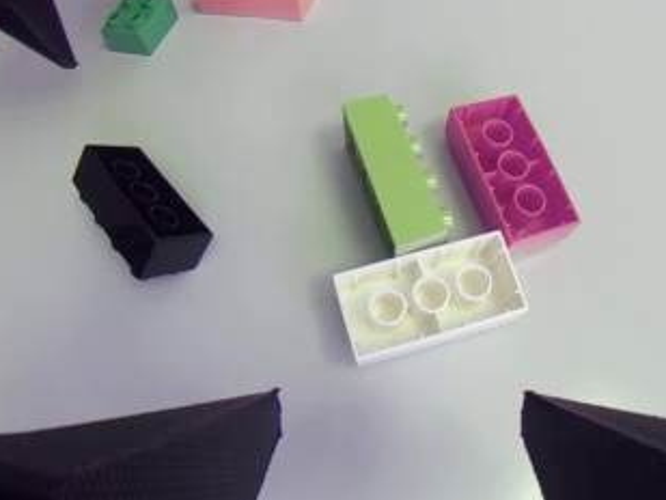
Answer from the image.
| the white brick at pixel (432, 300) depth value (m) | 0.167 |
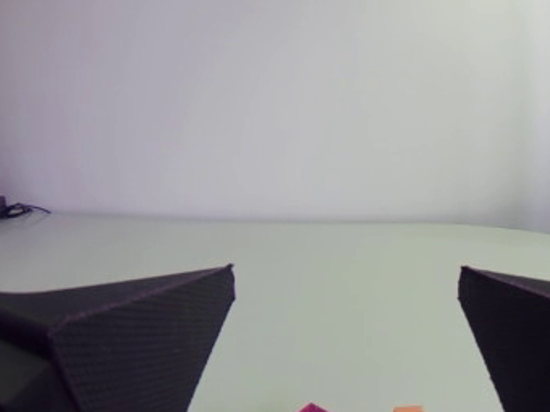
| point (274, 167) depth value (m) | 0.802 |
